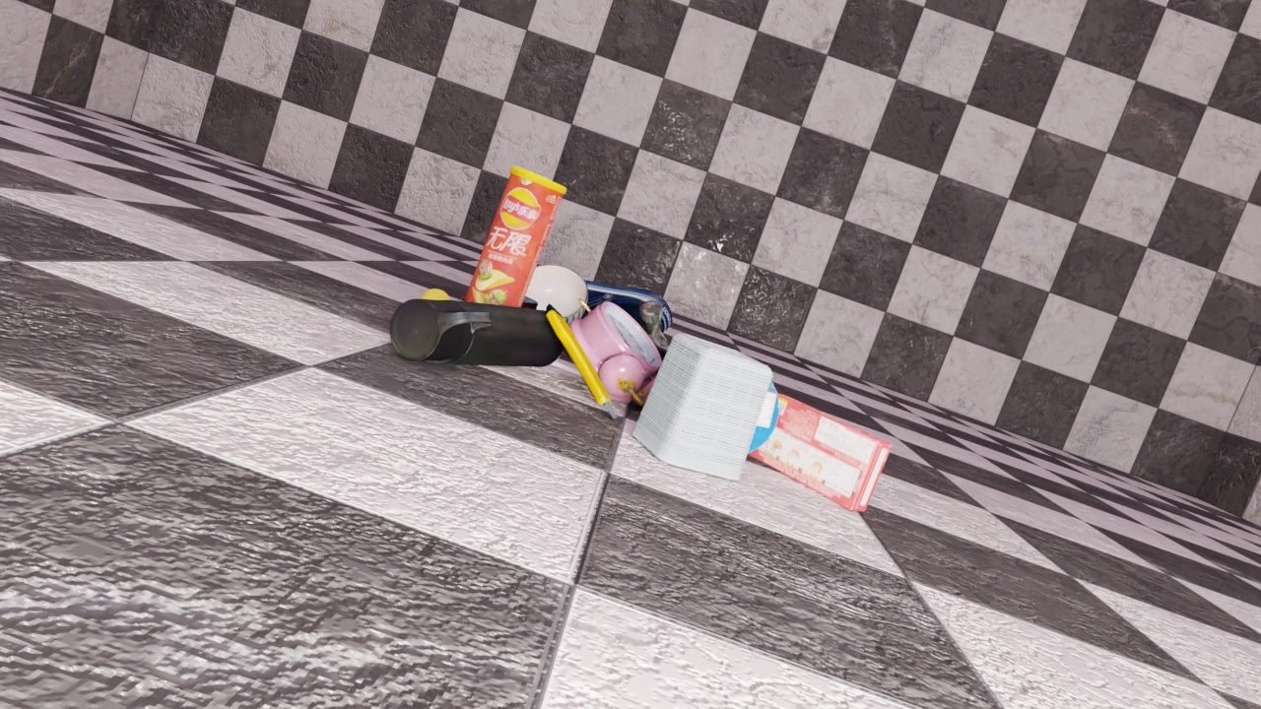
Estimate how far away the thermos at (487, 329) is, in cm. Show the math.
Edges: (390, 330), (562, 344)
Physical span across the view ≈ 18.2 cm
Span in the image = √((562 - 390)² + (344 - 330)²) = 173 px
Focal length ≈ 900 px
Depth = focal length · physical span / span in the image = 900 · 18.2 / 173 = 94.7 cm
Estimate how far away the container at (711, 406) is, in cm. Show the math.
Edges: (724, 346), (682, 468)
Physical span across the view ≈ 12.2 cm
Span in the image = √((724 - 682)² + (468 - 346)²) = 129 px
Depth = focal length · physical span / span in the image = 900 · 12.2 / 129 = 85.1 cm
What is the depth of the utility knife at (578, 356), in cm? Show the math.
Edges: (549, 307), (615, 418)
Physical span across the view ≈ 13.9 cm
Span in the image = √((615 - 549)² + (418 - 307)²) = 129 px
Depth = focal length · physical span / span in the image = 900 · 13.9 / 129 = 97.0 cm
